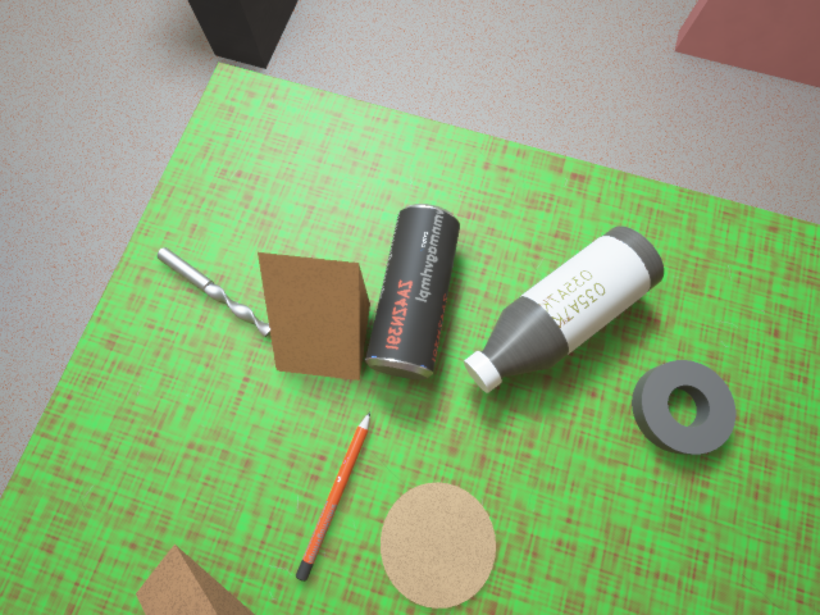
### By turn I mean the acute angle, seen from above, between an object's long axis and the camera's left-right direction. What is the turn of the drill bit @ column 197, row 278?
approx. 35°

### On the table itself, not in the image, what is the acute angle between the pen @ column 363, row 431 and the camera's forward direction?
approx. 23°

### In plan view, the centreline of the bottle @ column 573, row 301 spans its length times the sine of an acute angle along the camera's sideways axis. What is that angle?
approx. 54°

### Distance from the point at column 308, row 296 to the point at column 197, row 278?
approx. 0.13 metres

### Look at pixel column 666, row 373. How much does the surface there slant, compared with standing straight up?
approx. 89°

